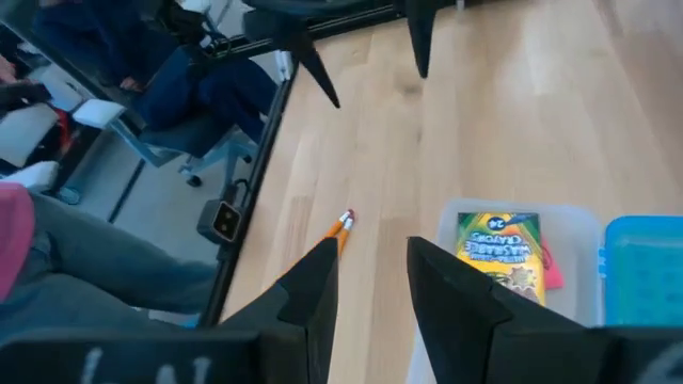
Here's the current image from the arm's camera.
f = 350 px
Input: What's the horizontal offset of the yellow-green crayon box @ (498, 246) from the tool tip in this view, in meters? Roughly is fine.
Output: I'd say 0.13 m to the right.
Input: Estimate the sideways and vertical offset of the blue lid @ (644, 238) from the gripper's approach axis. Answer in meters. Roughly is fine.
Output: Shift 0.25 m to the right and 0.09 m down.
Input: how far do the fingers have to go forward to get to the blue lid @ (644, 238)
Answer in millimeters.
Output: 168 mm.
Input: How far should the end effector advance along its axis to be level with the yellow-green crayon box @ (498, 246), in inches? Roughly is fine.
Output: I'd say 7 in.
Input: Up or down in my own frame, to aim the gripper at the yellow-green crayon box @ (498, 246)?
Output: It's down.
